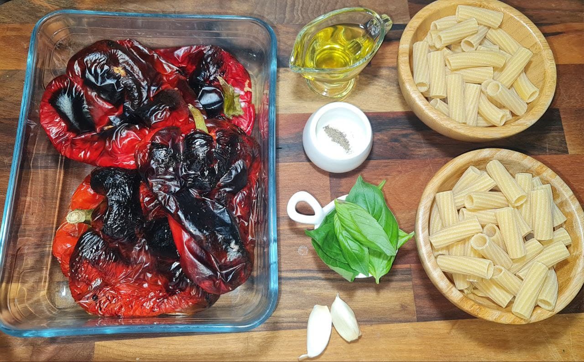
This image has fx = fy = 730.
Width of the garlic clove seen at (344, 320) please. -> Approx. 0.7 inches
Report the longest visible dimension of the roasted red pepper seen at (206, 198). -> Approx. 4.9 inches
Would you say the glass pitcher seen at (350, 44) is wider than 4 inches? Yes or no? -> No
In the real world, how wide is the dry pasta tube seen at (475, 60)? -> Approx. 0.5 inches
I need to know which is larger in reality, the small white bowl seen at (317, 212) or the garlic clove seen at (344, 320). -> The small white bowl
